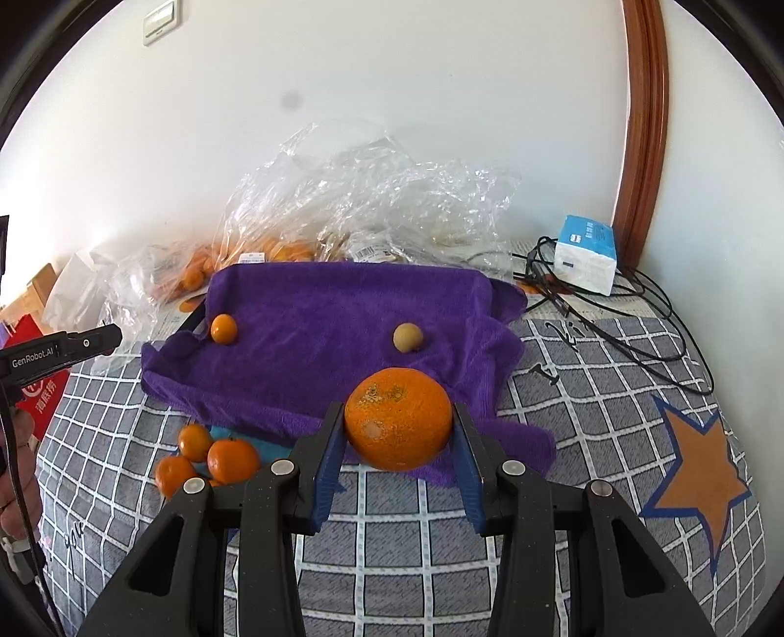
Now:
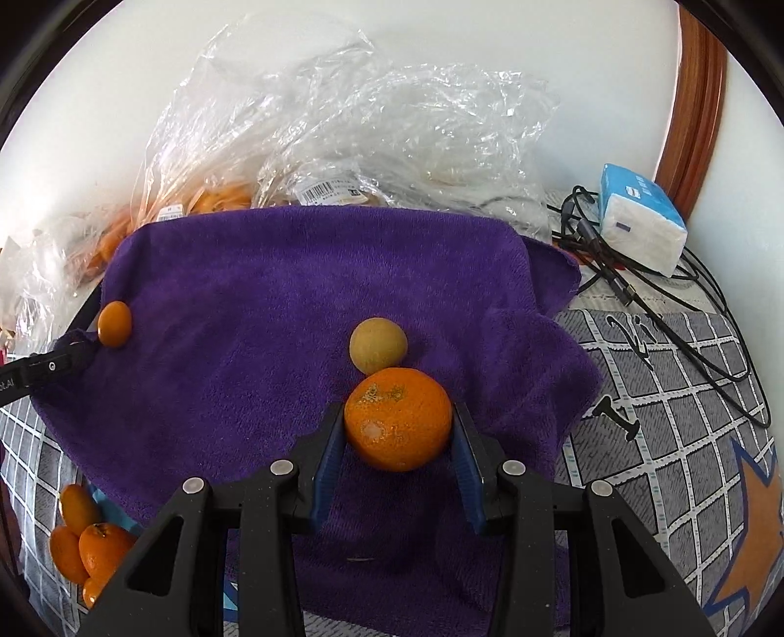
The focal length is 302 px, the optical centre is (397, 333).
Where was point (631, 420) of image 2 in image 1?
[553, 375]
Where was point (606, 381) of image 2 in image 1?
[538, 356]
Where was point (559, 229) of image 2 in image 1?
[523, 270]
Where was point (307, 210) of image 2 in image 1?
[361, 265]
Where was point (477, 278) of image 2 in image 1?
[461, 304]
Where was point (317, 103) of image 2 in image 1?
[357, 185]
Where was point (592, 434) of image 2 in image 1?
[527, 382]
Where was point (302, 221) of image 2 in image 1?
[358, 272]
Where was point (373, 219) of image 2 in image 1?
[401, 271]
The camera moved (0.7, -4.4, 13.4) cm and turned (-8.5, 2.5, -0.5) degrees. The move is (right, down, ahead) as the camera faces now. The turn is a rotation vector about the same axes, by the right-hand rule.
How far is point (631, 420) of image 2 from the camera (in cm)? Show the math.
Same point in image 1: (553, 375)
Lens distortion: too large to triangulate
Depth ≈ 11.9 cm
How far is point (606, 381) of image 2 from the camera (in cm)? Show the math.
Same point in image 1: (538, 356)
Lens distortion: too large to triangulate
Depth ≈ 13.7 cm
